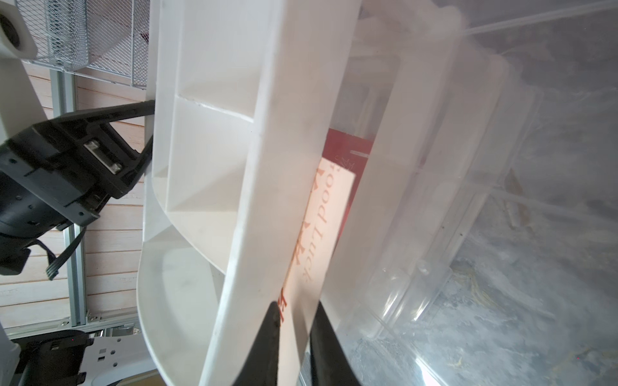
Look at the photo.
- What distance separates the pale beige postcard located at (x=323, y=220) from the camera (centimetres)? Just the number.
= 8.0
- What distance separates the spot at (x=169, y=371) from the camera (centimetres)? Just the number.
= 14.0
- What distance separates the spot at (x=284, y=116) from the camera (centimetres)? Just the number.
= 7.1
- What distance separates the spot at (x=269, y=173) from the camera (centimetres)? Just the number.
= 7.8
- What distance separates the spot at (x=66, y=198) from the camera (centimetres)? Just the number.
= 14.3
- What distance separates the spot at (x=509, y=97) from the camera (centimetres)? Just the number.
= 18.9
